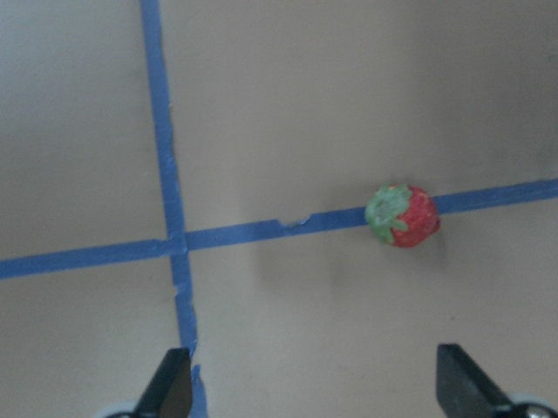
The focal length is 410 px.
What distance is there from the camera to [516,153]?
0.696 ft

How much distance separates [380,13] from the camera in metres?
0.21

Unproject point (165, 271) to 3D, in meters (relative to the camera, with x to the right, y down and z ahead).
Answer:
(-0.060, 0.032, 0.212)

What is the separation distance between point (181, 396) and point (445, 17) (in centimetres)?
21.7

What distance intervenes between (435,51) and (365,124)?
53mm

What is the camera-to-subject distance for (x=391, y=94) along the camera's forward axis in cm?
21.2

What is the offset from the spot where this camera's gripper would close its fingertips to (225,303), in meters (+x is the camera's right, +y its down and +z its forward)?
(-0.041, -0.009, 0.051)

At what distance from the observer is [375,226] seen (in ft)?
0.64

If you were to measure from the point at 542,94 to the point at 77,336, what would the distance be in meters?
0.28

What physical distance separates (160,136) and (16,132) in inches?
3.01

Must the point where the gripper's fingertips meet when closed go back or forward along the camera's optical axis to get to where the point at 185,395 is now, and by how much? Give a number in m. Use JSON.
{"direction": "back", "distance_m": 0.022}

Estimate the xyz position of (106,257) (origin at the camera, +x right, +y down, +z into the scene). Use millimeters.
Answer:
(-91, 25, 212)

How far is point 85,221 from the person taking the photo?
0.21 meters

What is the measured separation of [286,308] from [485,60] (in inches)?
6.58

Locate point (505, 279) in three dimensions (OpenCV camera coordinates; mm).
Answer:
(118, 37, 212)

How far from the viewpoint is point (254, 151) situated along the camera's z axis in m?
0.21

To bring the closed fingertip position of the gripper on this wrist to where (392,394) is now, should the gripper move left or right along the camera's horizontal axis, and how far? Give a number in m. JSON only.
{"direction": "right", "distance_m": 0.047}

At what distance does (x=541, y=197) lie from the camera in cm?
21.2

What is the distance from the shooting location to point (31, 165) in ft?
0.69

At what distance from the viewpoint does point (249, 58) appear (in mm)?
212

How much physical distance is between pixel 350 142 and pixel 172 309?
12.8cm

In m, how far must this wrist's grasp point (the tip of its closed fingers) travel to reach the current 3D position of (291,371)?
0.06
